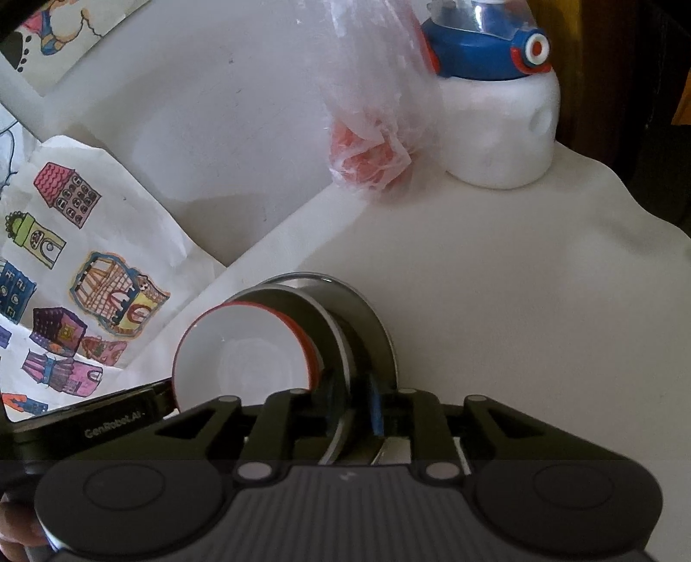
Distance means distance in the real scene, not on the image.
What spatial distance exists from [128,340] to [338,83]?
12.50 inches

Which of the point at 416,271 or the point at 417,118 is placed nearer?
the point at 417,118

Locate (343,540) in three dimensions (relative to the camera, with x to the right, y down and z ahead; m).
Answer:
(-0.001, 0.036, 0.038)

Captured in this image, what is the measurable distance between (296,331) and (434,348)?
103 millimetres

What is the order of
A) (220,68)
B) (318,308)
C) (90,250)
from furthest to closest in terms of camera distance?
(90,250)
(220,68)
(318,308)

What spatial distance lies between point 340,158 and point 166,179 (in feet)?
0.473

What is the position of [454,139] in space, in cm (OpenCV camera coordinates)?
(7.6, -11.5, 20.0)

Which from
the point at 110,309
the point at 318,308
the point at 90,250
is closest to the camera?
the point at 318,308

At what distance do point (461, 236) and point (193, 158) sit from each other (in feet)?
0.721

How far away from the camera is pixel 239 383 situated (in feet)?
0.493

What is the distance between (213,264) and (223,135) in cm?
12.5

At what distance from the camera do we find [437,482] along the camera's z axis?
5.1 centimetres

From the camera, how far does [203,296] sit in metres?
0.300

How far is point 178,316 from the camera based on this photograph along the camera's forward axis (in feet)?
0.992

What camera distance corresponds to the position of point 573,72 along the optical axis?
171 mm

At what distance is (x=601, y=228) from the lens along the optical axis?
0.603 feet

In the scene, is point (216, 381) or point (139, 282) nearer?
point (216, 381)

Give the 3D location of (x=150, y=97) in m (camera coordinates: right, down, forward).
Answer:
(-0.142, -0.145, 0.162)

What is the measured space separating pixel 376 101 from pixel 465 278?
0.132 m

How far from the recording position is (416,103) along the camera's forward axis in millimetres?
164

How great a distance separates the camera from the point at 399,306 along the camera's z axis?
0.225 m

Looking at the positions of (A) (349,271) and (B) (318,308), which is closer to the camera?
(B) (318,308)

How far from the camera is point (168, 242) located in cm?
24.9
